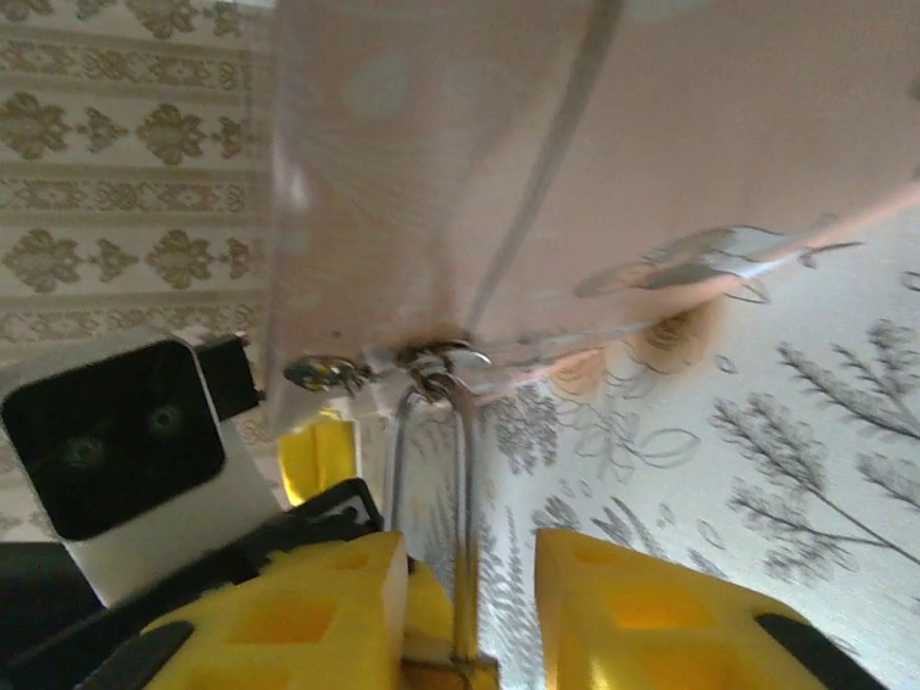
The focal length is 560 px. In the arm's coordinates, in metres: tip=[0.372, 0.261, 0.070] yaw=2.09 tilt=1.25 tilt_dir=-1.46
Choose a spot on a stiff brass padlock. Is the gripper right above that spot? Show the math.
Stiff brass padlock: at (436, 661)
Where the gripper would land: (732, 511)
Gap right in the image ≈ -0.002 m
Gap up in the image ≈ -0.017 m
Image right, in the arm's axes = (cos(yaw), sin(yaw)) = (cos(2.09), sin(2.09)) = (-0.496, 0.868)
Image up, in the arm's axes = (-sin(yaw), cos(yaw)) = (-0.868, -0.496)
Move = gap right × image right + gap up × image up = -0.002 × (-0.496, 0.868) + (-0.017) × (-0.868, -0.496) = (0.016, 0.007) m
Goal = tip + move = (0.372, 0.261) + (0.016, 0.007) = (0.388, 0.268) m
Distance to move = √(0.016² + 0.007²) = 0.017 m
Lined up (within 0.02 m)? 0.017 < 0.02, so yes
